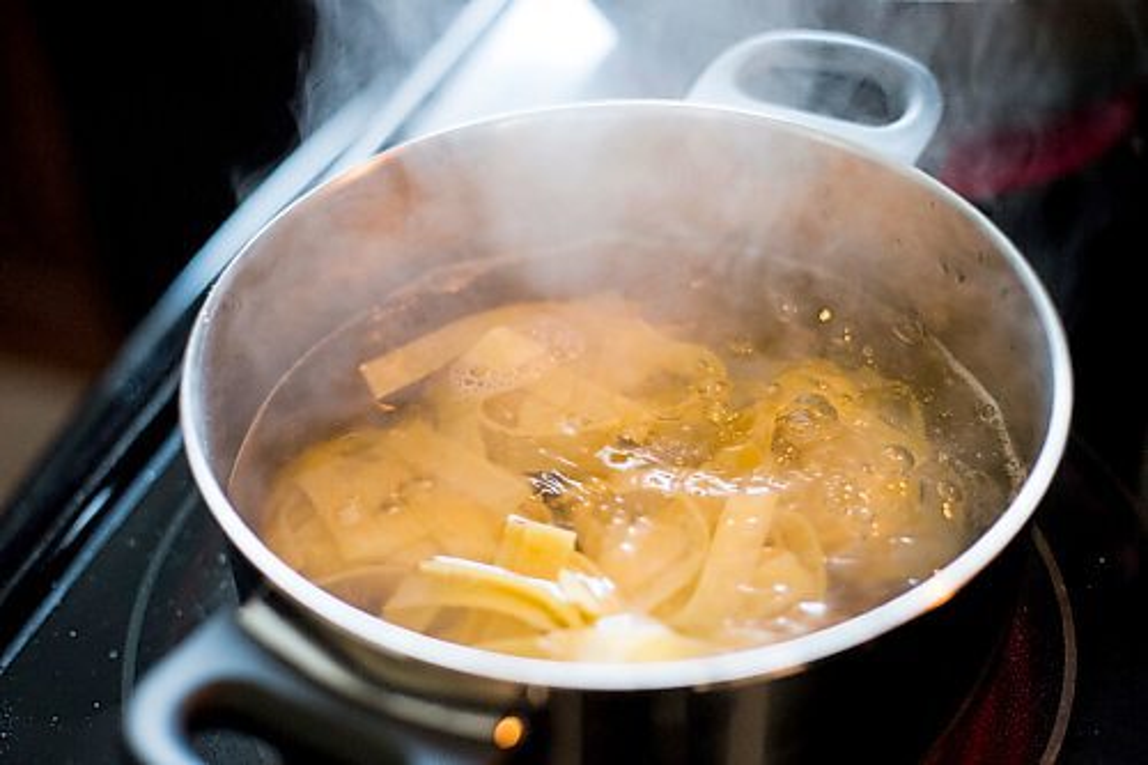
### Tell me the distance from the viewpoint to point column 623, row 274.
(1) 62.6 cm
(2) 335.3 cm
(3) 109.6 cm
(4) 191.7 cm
1

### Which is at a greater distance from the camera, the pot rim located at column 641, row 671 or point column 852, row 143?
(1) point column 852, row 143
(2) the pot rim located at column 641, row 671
1

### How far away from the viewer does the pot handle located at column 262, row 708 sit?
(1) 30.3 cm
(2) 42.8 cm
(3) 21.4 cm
2

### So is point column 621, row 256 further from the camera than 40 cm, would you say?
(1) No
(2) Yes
2

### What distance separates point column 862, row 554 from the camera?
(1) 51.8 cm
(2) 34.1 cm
1

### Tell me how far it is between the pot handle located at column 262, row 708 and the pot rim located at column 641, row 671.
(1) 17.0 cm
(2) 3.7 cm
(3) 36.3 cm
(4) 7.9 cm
4

